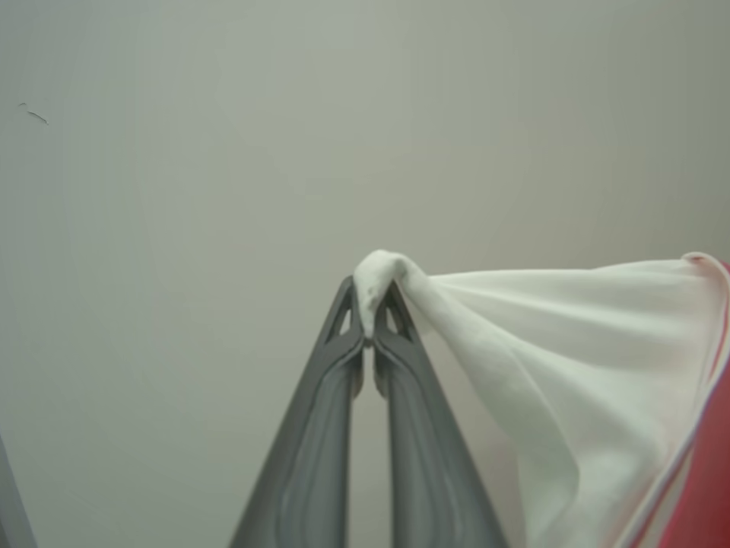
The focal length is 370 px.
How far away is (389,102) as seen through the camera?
1.479 ft

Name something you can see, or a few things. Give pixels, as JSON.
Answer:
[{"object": "wall", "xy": [171, 191]}]

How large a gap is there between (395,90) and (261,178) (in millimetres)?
202

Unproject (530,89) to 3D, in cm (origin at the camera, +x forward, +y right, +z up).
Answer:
(44.8, 20.3, 22.7)

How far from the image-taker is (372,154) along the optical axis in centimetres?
45.5

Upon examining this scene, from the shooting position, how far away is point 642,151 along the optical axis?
48.3 cm

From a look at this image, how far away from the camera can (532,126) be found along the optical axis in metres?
0.45

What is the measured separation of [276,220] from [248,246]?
0.188ft

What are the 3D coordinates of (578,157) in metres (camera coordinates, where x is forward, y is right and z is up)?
(0.470, 0.272, 0.149)

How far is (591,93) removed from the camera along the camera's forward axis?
1.485ft

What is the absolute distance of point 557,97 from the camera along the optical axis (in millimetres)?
447

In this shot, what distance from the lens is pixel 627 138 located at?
0.47m

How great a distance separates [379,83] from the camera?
0.45m

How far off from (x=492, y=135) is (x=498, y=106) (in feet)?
0.11
